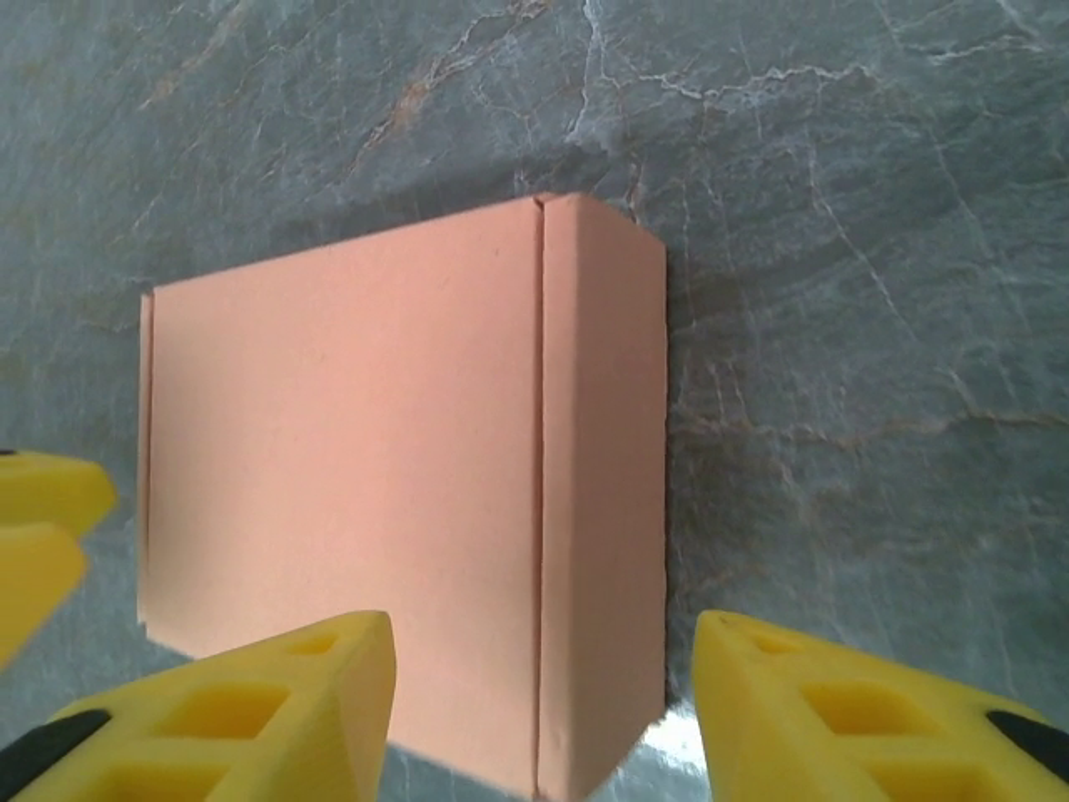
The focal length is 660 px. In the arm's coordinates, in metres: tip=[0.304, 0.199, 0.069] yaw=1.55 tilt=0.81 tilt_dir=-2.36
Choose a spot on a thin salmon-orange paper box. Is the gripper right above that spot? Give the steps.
Thin salmon-orange paper box: at (406, 421)
Going straight down, the gripper lands at: (612, 614)
Offset right in the image: about -0.040 m
Offset up in the image: about 0.033 m
Image right, in the arm's axes = (cos(yaw), sin(yaw)) = (cos(1.55), sin(1.55)) = (0.021, 1.000)
Image up, in the arm's axes = (-sin(yaw), cos(yaw)) = (-1.000, 0.021)
Move = offset right * image right + offset up * image up = -0.040 * (0.021, 1.000) + 0.033 * (-1.000, 0.021) = (-0.034, -0.039) m
Target = tip + move = (0.304, 0.199) + (-0.034, -0.039) = (0.270, 0.160) m
Length of the move = sqrt((-0.034)^2 + (-0.039)^2) = 0.052 m
Lined up (within 0.02 m)? 0.052 >= 0.02, so no
